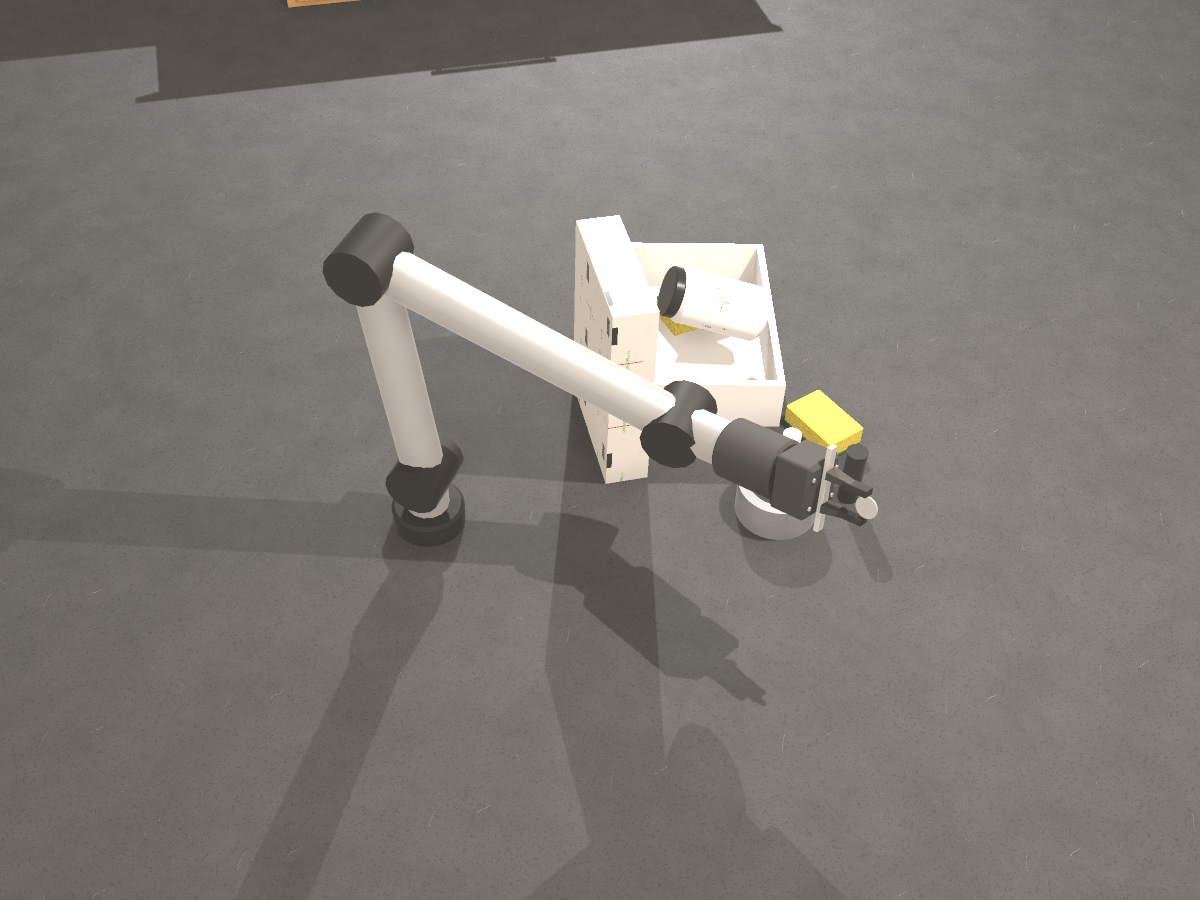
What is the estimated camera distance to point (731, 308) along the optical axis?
5.892 feet

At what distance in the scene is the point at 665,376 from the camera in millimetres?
1870

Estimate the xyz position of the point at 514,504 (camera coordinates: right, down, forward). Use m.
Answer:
(-0.107, 0.068, 1.703)

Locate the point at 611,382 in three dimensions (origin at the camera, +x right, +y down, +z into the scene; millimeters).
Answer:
(12, -73, 1467)

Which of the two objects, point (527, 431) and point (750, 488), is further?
point (527, 431)

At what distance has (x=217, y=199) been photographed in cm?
213.5

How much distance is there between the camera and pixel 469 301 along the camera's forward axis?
1.417 metres

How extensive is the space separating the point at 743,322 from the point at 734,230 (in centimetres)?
35.2

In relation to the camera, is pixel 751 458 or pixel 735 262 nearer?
pixel 751 458

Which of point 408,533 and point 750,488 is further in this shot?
point 408,533

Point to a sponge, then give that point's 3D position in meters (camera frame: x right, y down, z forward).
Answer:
(823, 422), at (0.292, -0.036, 1.771)

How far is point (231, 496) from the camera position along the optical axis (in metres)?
1.700

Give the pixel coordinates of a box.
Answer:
[614,333]

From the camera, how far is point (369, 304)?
1398 mm

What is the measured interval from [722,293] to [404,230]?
0.530 meters

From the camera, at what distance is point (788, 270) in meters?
2.046

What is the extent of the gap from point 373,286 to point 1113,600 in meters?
0.943

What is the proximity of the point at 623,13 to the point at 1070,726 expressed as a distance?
5.386ft

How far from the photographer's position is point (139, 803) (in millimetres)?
1401
